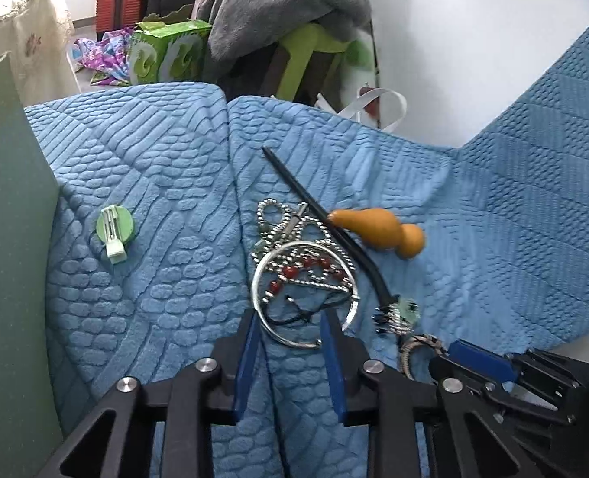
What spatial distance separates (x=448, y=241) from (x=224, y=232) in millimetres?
229

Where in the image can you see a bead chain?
(287, 226)

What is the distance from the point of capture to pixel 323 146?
9.23 inches

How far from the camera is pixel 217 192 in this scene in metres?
0.168

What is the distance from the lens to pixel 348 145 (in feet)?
0.842

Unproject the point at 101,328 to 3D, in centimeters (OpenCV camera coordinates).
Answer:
(-10.1, 4.6, 10.6)

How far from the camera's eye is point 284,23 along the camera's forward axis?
1.235ft

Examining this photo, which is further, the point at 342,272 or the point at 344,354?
the point at 342,272

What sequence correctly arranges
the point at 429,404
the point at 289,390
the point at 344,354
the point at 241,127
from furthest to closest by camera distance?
the point at 241,127, the point at 289,390, the point at 344,354, the point at 429,404

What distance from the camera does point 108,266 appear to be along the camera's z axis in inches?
4.82

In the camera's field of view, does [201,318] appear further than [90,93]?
No

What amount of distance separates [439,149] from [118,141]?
42.6 cm

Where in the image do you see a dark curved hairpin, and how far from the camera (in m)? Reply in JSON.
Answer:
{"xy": [326, 222], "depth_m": 0.185}

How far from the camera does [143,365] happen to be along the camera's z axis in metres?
0.106

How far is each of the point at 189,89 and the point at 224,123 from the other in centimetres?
6.6

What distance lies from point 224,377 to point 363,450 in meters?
0.115

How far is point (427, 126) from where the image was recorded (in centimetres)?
50.7

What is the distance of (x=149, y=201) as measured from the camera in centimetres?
14.8

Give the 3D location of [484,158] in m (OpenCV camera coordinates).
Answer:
(0.292, -0.126, 0.320)
